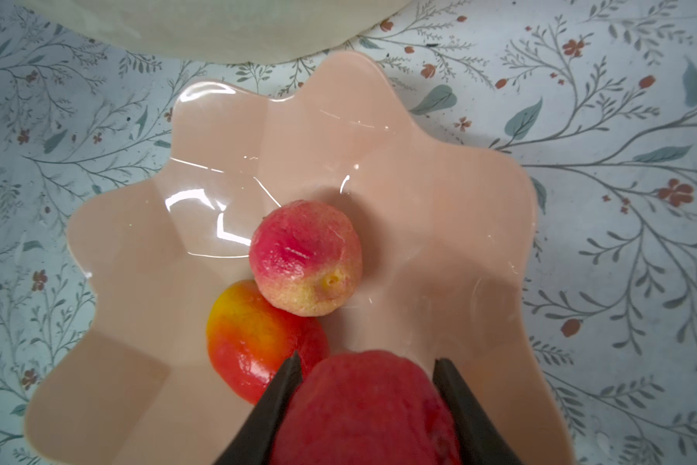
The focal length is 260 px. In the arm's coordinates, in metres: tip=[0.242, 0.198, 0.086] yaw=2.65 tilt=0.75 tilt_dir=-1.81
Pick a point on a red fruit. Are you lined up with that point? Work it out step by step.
Red fruit: pixel (362, 402)
Going straight down, the gripper lands at: (370, 375)
Offset right in the image ~ 0.005 m (as if seen from straight overhead; perspective puts the point's pixel left of the landing spot)
Offset up in the image ~ 0.003 m
Image right, in the arm's axes = (cos(yaw), sin(yaw)) = (cos(2.65), sin(2.65)) = (-0.882, 0.472)
Image up, in the arm's axes = (-sin(yaw), cos(yaw)) = (-0.472, -0.882)
Move = offset right * image right + offset up * image up = 0.005 * (-0.882, 0.472) + 0.003 * (-0.472, -0.882) = (-0.006, 0.000) m
Goal = tip + move = (0.242, 0.198) + (-0.006, 0.000) = (0.236, 0.198) m
Distance to move = sqrt((-0.006)**2 + 0.000**2) = 0.006 m
Lined up (within 0.02 m)? 0.006 < 0.02, so yes
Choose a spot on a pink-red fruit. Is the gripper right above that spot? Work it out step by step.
Pink-red fruit: pixel (306, 257)
Going straight down, the gripper lands at: (370, 375)
Offset right in the image ~ -0.035 m
Offset up in the image ~ 0.044 m
Image right, in the arm's axes = (cos(yaw), sin(yaw)) = (cos(2.65), sin(2.65)) = (-0.882, 0.472)
Image up, in the arm's axes = (-sin(yaw), cos(yaw)) = (-0.472, -0.882)
Move = offset right * image right + offset up * image up = -0.035 * (-0.882, 0.472) + 0.044 * (-0.472, -0.882) = (0.010, -0.055) m
Goal = tip + move = (0.242, 0.198) + (0.010, -0.055) = (0.252, 0.143) m
Distance to move = sqrt(0.010**2 + (-0.055)**2) = 0.056 m
Lined up (within 0.02 m)? 0.056 >= 0.02, so no
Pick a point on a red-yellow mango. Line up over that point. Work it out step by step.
Red-yellow mango: pixel (257, 338)
Going straight down, the gripper lands at: (370, 375)
Offset right in the image ~ -0.067 m
Offset up in the image ~ 0.007 m
Image right, in the arm's axes = (cos(yaw), sin(yaw)) = (cos(2.65), sin(2.65)) = (-0.882, 0.472)
Image up, in the arm's axes = (-sin(yaw), cos(yaw)) = (-0.472, -0.882)
Move = offset right * image right + offset up * image up = -0.067 * (-0.882, 0.472) + 0.007 * (-0.472, -0.882) = (0.056, -0.038) m
Goal = tip + move = (0.242, 0.198) + (0.056, -0.038) = (0.298, 0.160) m
Distance to move = sqrt(0.056**2 + (-0.038)**2) = 0.068 m
Lined up to begin with (within 0.02 m)? 0.068 >= 0.02, so no
